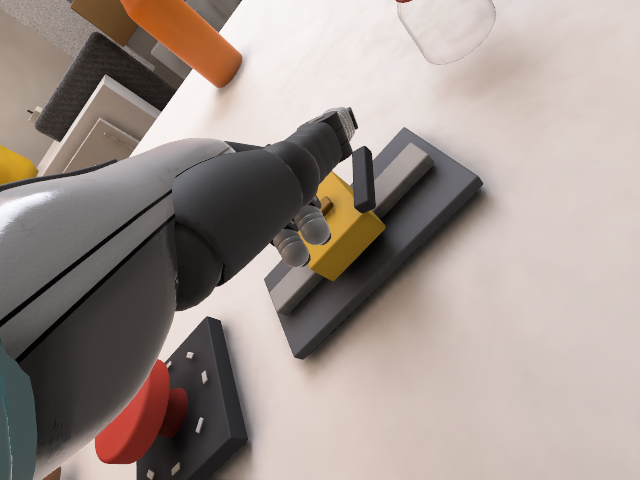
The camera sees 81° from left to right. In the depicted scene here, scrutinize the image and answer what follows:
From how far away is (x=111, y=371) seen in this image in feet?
0.200

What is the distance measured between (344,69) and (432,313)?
350 millimetres

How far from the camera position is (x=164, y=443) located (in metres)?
0.361

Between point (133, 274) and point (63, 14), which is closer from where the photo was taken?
point (133, 274)

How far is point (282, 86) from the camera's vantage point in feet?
1.912

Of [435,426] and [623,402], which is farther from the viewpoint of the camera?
[435,426]

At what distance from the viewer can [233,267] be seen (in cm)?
9.1

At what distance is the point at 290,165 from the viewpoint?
0.357ft

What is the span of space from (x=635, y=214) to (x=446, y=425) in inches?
6.30

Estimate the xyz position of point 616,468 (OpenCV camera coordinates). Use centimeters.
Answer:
(13.5, 10.4, 17.0)

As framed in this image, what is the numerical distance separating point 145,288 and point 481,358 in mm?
215

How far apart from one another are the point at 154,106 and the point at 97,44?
299 millimetres

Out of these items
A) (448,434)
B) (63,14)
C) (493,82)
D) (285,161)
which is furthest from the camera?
(63,14)

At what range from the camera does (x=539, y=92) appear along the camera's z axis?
27.6cm

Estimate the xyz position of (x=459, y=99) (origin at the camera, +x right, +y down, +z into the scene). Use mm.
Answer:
(122, -123, 326)

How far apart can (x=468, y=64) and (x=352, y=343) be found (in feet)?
0.873

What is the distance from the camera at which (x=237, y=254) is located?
9.1cm

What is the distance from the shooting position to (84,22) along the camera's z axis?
1935 millimetres

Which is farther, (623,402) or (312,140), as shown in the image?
(623,402)

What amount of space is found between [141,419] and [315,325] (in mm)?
163

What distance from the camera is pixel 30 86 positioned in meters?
2.154

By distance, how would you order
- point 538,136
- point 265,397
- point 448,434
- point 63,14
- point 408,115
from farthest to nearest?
point 63,14
point 408,115
point 265,397
point 538,136
point 448,434

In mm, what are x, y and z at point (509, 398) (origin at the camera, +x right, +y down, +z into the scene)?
(106, 89, 208)
